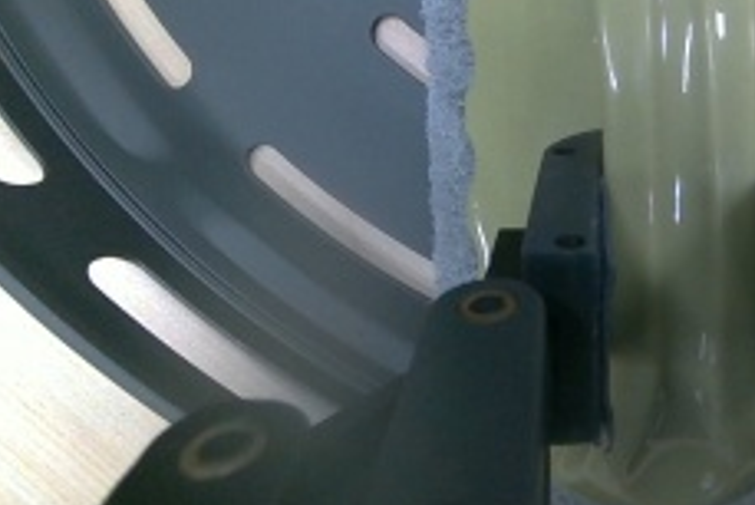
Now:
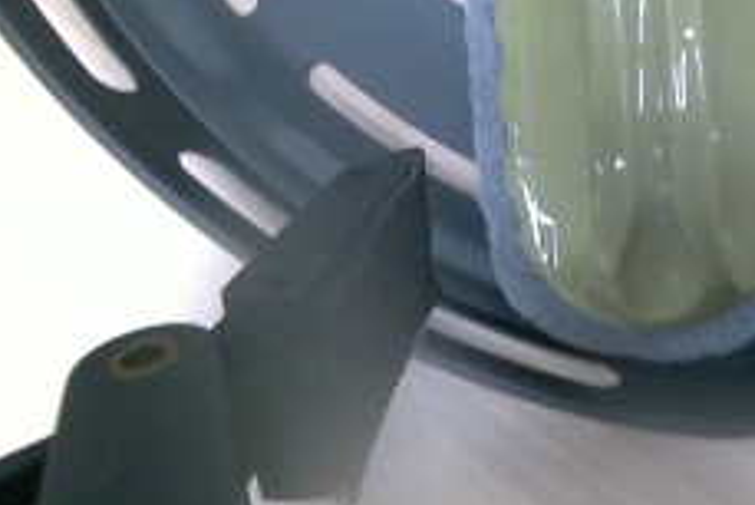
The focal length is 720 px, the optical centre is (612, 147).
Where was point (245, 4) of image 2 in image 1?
[178, 75]
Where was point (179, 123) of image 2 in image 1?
[99, 219]
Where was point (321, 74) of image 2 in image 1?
[266, 159]
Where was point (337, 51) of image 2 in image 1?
[284, 133]
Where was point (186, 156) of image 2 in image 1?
[100, 265]
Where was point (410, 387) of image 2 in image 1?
out of view
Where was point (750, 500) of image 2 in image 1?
out of view
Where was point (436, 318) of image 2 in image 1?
hidden
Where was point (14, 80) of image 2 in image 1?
out of view
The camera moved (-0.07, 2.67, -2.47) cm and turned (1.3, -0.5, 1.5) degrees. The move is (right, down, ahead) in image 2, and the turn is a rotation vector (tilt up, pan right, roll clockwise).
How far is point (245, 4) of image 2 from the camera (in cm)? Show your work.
Match in image 1: (178, 75)
Lens distortion: small
Corrected for the turn = (178, 75) rotated by (-1.3, 0.5, -1.5) degrees = (186, 103)
Disparity in y = 103 - 4 = 99 px
Pixels from centre = 103 - 147 = -44 px
Depth = (focal length * move down - pixels from centre * move ahead) / disparity = (720 * 2.67 - (-44) * (-2.47)) / 99 = (1922.4 - 108.68) / 99 = 1813.72 / 99 = 18.3 cm
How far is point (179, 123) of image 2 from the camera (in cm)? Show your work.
Match in image 1: (99, 219)
Lens distortion: small
Corrected for the turn = (99, 219) rotated by (-1.3, 0.5, -1.5) degrees = (109, 248)
Disparity in y = 248 - 123 = 125 px
Pixels from centre = 248 - 147 = 101 px
Depth = (focal length * move down - pixels from centre * move ahead) / disparity = (720 * 2.67 - 101 * (-2.47)) / 125 = (1922.4 - (-249.47)) / 125 = 2171.87 / 125 = 17.4 cm
